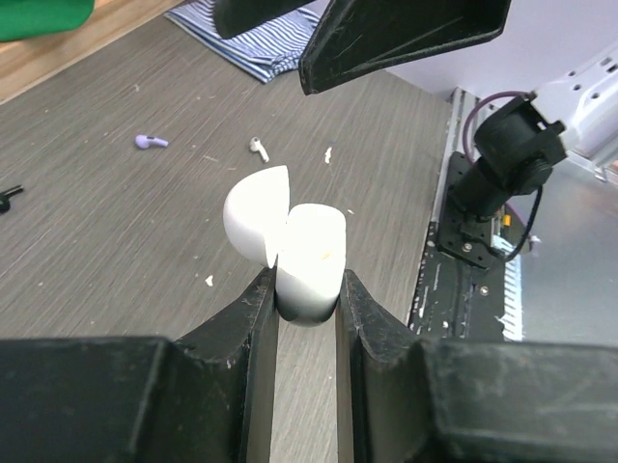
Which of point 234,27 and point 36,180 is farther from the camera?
point 36,180

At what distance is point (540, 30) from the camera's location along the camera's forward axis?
0.604 m

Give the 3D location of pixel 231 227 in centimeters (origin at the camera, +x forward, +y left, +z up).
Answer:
(11.0, 2.3, 0.2)

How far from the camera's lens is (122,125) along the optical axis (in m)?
0.413

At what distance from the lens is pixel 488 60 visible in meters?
0.663

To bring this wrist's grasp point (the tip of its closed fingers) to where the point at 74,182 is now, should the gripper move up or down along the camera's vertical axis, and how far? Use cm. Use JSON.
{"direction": "up", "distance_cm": 6.5}

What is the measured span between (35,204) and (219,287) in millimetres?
180

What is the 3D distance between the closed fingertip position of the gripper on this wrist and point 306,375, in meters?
0.199

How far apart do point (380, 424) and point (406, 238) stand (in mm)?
401

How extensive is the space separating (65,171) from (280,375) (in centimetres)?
28.0

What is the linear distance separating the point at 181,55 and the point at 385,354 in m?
0.555

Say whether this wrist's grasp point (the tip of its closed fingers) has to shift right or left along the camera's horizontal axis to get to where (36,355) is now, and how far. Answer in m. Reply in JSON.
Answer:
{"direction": "left", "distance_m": 0.022}

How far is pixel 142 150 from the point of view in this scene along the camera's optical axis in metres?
0.402

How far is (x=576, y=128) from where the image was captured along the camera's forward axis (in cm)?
36.9

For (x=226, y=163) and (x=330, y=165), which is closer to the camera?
(x=226, y=163)

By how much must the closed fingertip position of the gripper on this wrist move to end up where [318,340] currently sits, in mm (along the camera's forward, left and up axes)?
(192, -10, -80)

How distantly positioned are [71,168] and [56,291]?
0.132 meters

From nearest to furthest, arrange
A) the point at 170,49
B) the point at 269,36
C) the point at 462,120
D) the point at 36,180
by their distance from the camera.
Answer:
1. the point at 36,180
2. the point at 170,49
3. the point at 269,36
4. the point at 462,120

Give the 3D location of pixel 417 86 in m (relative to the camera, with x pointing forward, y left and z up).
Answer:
(0.740, -0.213, 0.289)

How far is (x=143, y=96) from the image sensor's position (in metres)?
0.448

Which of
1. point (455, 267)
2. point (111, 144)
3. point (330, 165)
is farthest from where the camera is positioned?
point (330, 165)

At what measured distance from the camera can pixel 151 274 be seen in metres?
0.328

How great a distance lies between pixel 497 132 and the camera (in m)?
0.406

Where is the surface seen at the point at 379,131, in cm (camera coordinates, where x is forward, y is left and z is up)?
(55.5, -10.3, 14.9)

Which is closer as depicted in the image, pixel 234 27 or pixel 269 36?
pixel 234 27

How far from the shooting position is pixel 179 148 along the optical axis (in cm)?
42.0

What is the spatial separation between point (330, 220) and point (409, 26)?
78 mm
